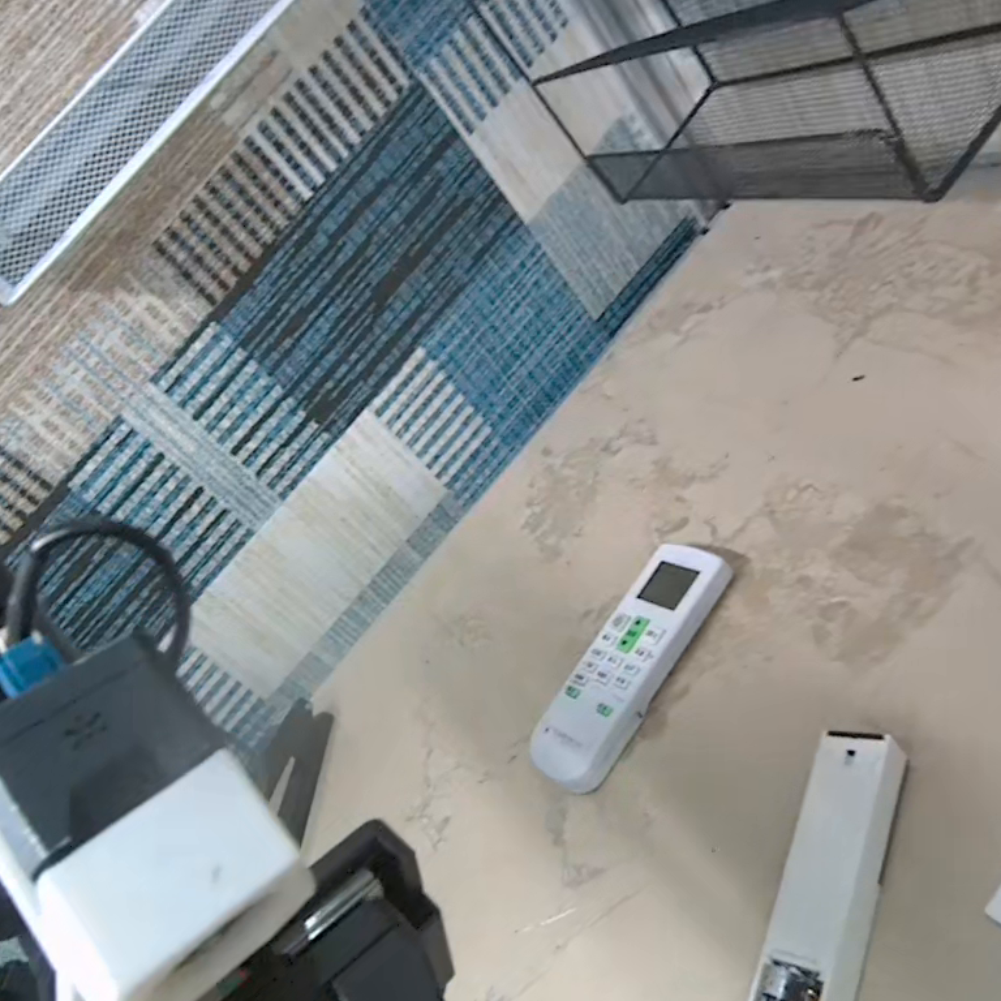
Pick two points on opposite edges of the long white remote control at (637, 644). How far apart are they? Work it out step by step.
True size ≈ 14.8 cm
Opposite edges: (552, 780), (699, 549)
Size in the image = √((699 - 552)² + (780 - 549)²) = 274 px
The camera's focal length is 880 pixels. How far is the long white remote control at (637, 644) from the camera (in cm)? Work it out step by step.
Distance = focal length × true size / size in the image = 880 × 14.8 / 274 = 47.5 cm
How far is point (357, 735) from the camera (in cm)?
66.7
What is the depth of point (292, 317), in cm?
74.1
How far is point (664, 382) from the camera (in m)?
0.67
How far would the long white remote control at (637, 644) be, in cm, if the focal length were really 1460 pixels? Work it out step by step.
Distance = focal length × true size / size in the image = 1460 × 14.8 / 274 = 78.9 cm
